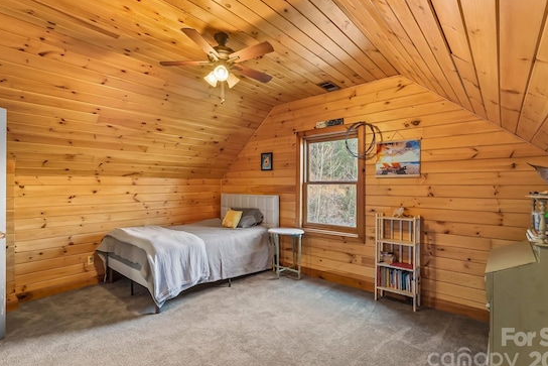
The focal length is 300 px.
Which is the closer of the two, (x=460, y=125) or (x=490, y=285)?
(x=490, y=285)

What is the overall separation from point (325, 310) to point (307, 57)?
2634mm

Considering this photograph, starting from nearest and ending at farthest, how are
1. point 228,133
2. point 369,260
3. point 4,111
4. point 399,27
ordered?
point 399,27
point 4,111
point 369,260
point 228,133

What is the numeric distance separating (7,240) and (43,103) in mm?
1620

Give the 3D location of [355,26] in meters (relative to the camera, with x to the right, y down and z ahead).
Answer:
(0.64, -1.23, 2.32)

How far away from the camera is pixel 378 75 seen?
3.47 m

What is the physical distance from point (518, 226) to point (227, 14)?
3.17 meters

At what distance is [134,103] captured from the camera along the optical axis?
350 centimetres

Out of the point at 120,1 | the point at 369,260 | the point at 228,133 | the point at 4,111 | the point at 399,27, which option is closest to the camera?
the point at 399,27

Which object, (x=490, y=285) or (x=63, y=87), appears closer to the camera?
(x=490, y=285)

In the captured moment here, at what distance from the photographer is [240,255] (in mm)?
4153

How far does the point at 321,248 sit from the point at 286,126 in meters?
1.89

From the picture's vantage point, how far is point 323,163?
14.4 ft

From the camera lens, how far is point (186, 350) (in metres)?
2.56

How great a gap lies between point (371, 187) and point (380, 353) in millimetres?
1889

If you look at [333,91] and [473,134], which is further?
[333,91]

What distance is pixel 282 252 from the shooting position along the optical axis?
473 centimetres

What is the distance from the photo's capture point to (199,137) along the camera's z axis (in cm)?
459

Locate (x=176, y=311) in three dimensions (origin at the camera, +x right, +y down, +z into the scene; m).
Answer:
(-1.02, 1.35, 3.30)

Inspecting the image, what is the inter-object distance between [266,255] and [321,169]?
4.95 feet

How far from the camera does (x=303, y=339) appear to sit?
2.70 meters

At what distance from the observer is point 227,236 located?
4.05 meters

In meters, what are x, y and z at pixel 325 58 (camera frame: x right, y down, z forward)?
(0.53, -1.26, 3.00)
